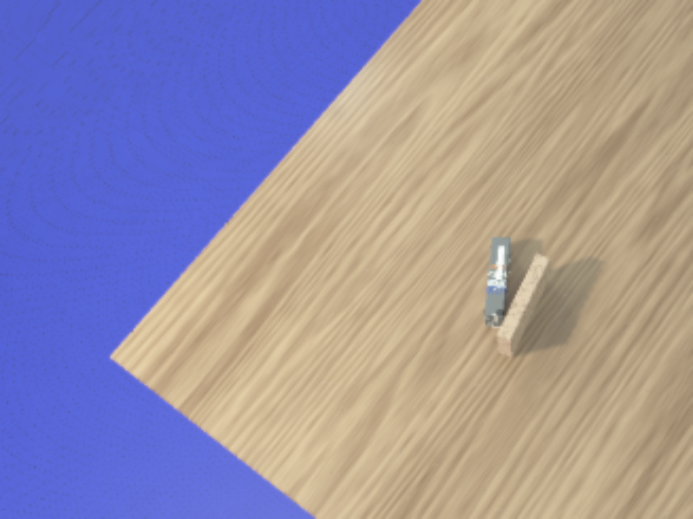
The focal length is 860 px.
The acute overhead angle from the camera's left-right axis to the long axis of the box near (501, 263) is 81 deg.
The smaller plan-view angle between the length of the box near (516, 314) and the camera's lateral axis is 62 deg.
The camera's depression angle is 62 deg.
